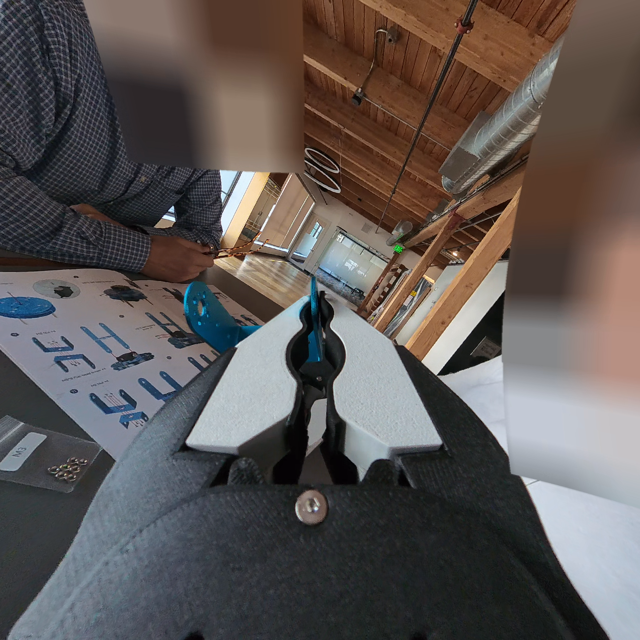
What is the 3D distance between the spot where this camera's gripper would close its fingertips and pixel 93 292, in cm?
34.7

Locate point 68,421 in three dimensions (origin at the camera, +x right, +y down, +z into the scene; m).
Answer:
(-0.194, 0.078, 0.207)

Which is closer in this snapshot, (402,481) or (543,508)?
(402,481)

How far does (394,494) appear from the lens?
0.170ft

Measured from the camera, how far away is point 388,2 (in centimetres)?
209.2

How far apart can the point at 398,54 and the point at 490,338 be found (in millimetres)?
4124

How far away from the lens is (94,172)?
0.46 m

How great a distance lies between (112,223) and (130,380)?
35.1cm

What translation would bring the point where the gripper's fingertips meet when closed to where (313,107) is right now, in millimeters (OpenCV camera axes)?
(-108, -3517, 4316)

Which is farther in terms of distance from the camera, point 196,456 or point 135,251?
point 135,251

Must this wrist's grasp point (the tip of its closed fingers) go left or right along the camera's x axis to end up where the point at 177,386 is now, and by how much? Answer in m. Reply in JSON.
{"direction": "left", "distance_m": 0.155}

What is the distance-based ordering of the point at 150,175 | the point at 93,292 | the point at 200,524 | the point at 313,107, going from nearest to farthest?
1. the point at 200,524
2. the point at 93,292
3. the point at 150,175
4. the point at 313,107

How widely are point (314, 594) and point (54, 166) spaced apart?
629mm

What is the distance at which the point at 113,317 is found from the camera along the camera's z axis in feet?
1.07

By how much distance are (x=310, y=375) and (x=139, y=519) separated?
260mm

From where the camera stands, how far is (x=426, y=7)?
2060 millimetres

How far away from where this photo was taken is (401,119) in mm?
3281

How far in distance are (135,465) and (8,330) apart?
0.31 metres

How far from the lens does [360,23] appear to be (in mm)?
2809

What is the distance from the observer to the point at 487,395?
36.3 cm

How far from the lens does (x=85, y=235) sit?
39.1cm

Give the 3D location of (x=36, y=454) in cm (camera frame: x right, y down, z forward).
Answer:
(-18.7, 8.9, 17.7)

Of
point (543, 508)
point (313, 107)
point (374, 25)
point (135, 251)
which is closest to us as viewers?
point (543, 508)

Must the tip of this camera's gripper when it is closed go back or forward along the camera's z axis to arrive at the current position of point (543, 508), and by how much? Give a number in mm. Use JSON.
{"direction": "forward", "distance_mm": 98}

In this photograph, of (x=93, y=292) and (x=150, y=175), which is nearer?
(x=93, y=292)

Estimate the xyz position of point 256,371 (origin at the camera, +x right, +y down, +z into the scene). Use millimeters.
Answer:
(-20, 16, 85)

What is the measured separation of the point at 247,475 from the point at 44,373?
0.28 m
